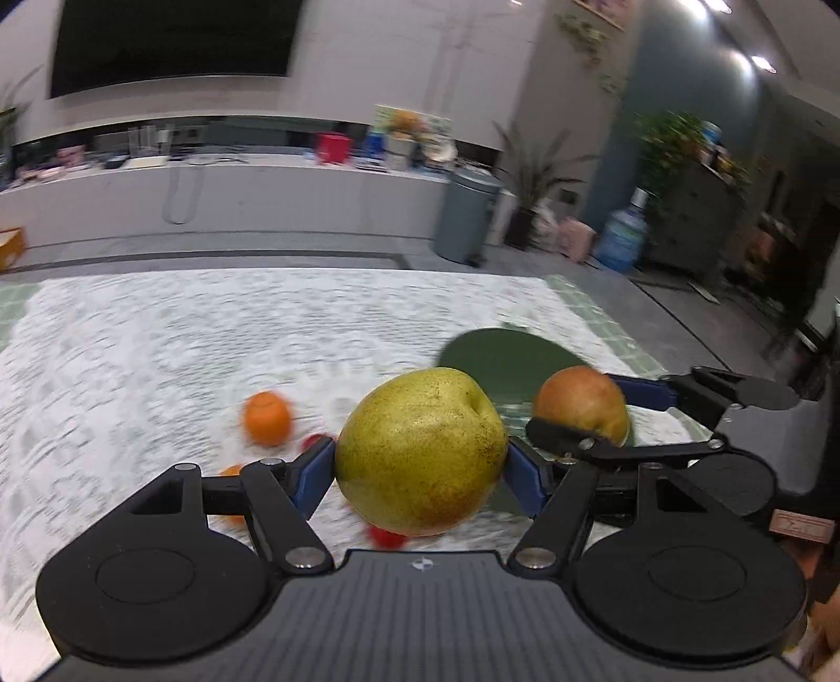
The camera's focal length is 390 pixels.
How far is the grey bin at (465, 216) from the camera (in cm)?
173.6
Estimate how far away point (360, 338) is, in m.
0.471
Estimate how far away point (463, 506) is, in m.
0.127
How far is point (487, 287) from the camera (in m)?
0.667
